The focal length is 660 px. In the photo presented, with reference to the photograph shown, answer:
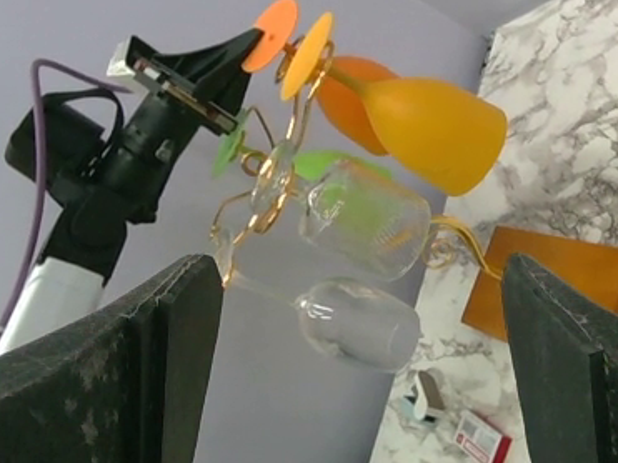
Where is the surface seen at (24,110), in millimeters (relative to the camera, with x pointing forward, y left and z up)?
(769, 321, 138)

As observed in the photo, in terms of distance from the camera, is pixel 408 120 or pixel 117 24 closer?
pixel 408 120

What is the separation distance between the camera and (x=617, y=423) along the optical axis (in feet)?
0.242

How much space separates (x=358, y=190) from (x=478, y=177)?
116 millimetres

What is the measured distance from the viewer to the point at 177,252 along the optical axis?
82.3 centimetres

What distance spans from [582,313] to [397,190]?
36.1cm

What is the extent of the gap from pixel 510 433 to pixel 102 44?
2.095 feet

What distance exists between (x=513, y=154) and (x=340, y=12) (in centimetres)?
32.8

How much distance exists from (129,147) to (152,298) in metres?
0.500

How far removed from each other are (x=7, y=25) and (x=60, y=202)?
0.307 meters

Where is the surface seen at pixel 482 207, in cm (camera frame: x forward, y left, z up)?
(82.5, -22.3, 3.1)

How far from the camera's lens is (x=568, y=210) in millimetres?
673

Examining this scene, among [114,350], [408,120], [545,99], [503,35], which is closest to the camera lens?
[114,350]

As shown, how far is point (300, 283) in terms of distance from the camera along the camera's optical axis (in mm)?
876

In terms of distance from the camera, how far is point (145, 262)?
0.809 m

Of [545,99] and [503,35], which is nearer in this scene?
[545,99]

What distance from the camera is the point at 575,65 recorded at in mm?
749

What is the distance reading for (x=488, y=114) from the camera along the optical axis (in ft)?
1.639

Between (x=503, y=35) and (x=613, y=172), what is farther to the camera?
(x=503, y=35)

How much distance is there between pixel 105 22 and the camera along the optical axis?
0.804m

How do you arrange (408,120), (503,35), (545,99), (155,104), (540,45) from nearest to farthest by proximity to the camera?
(408,120) < (155,104) < (545,99) < (540,45) < (503,35)

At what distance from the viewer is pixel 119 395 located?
0.324ft

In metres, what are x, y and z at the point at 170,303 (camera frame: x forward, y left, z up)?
(0.119, 0.024, -0.012)
